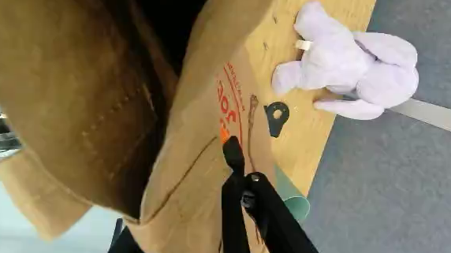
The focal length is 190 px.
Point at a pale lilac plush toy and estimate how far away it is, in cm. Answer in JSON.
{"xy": [337, 65], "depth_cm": 40.3}
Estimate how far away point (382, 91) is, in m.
0.399
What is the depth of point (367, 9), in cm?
50.6
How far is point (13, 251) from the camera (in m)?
1.455
